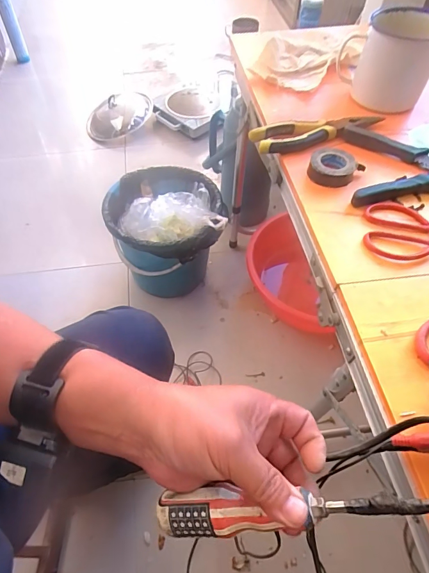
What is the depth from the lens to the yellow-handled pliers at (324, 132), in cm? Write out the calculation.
Edge pixels: (249, 140), (384, 119)
True size across the line of sight ≈ 18.4 cm
Size in the image = sqrt((384 - 249)^2 + (140 - 119)^2) = 137 px
Focal length ≈ 360 px
Depth = focal length * true size / size in the image = 360 * 18.4 / 137 = 48.4 cm
